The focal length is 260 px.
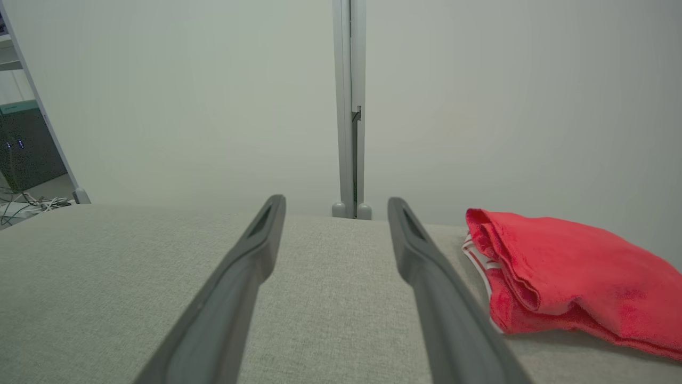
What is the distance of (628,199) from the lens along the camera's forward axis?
22.80 inches

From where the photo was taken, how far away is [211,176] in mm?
801

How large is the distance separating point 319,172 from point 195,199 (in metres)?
0.449

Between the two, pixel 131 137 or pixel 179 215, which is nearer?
pixel 179 215

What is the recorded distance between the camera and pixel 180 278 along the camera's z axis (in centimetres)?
30.7

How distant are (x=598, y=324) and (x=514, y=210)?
1.641 feet

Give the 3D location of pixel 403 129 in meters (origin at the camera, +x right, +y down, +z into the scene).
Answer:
(0.152, -0.143, 0.628)

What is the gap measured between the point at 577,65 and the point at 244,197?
2.874 ft

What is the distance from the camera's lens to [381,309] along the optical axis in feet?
0.853

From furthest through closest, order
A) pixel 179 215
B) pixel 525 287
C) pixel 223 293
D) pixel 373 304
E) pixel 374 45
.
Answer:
pixel 374 45 → pixel 179 215 → pixel 373 304 → pixel 525 287 → pixel 223 293

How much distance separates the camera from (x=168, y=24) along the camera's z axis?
2.093ft

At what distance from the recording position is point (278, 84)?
64.4cm

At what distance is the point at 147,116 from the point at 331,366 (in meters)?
0.870

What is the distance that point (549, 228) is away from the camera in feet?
0.915

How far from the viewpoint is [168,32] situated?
646 millimetres

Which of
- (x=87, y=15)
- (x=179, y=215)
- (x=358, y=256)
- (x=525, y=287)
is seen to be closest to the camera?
(x=525, y=287)

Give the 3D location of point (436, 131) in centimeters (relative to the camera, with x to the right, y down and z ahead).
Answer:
(22.7, -13.5, 61.4)

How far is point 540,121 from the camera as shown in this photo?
1.830ft

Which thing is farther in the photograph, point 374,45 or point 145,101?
point 145,101

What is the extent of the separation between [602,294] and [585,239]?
8.0 centimetres

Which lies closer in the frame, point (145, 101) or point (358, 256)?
point (358, 256)

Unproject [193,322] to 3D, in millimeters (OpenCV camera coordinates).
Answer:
(-33, 31, 58)

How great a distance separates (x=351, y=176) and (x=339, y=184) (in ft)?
0.132
